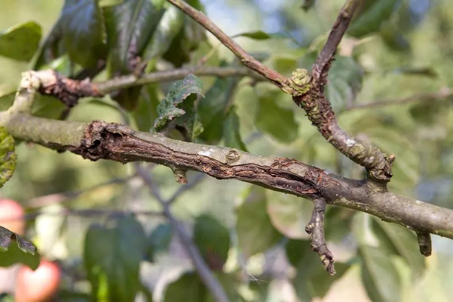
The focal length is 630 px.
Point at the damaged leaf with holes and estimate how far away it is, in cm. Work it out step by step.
Location: (181, 106)
Edges: (176, 125), (191, 74)
Size in pixels = √((191 - 176)² + (125 - 74)²) = 53 px
True size ≈ 3.5 cm
Depth = focal length × true size / size in pixels = 630 × 3.5 / 53 = 41.6 cm
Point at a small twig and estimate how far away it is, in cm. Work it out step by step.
Location: (171, 77)
Edges: (93, 84), (259, 75)
Size in pixels = √((259 - 93)² + (84 - 75)²) = 166 px
True size ≈ 12.8 cm
Depth = focal length × true size / size in pixels = 630 × 12.8 / 166 = 48.6 cm
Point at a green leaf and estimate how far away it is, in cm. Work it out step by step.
Location: (115, 258)
Edges: (111, 300), (120, 218)
Size in pixels = √((120 - 111)² + (300 - 218)²) = 82 px
True size ≈ 7.9 cm
Depth = focal length × true size / size in pixels = 630 × 7.9 / 82 = 60.7 cm
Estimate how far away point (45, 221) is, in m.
0.834
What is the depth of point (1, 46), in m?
0.510
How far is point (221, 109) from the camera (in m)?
0.536
